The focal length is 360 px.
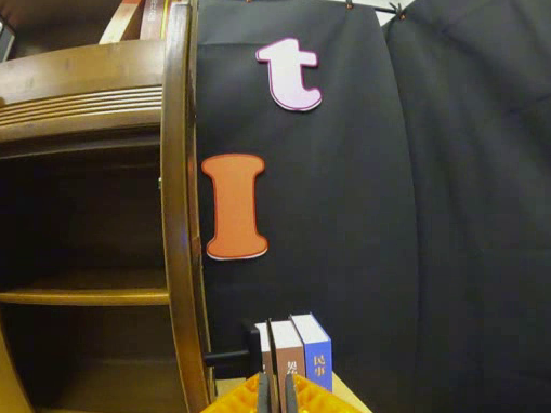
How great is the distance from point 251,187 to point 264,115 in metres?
0.245

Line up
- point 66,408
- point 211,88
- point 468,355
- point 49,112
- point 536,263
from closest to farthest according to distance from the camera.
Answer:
point 49,112 → point 66,408 → point 536,263 → point 468,355 → point 211,88

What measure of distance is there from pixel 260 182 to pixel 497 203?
60.9 cm

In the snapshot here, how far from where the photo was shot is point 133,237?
738mm

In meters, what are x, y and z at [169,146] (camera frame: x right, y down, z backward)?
(-0.044, -0.028, -0.138)

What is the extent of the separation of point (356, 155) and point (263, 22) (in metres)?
0.610

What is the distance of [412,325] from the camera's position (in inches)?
36.90

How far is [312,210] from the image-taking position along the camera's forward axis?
0.940 m

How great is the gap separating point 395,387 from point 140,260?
868 millimetres

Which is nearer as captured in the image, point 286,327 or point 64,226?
point 286,327

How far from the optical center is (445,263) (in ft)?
2.862

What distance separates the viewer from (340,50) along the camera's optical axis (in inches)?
41.39

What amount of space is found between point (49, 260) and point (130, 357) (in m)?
0.347

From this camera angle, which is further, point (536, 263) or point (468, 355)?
point (468, 355)

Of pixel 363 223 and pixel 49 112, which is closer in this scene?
pixel 49 112

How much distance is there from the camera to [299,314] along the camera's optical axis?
2.961 ft

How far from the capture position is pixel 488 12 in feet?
2.157

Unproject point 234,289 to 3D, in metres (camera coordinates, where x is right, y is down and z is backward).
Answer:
(-0.107, 0.246, -0.881)

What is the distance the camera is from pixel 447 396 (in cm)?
75.4

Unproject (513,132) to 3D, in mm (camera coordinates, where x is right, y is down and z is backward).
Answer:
(551, -196, -650)

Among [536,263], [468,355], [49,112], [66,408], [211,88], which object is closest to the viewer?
[49,112]

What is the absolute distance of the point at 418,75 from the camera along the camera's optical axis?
3.272ft

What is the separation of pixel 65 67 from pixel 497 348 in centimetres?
104.9
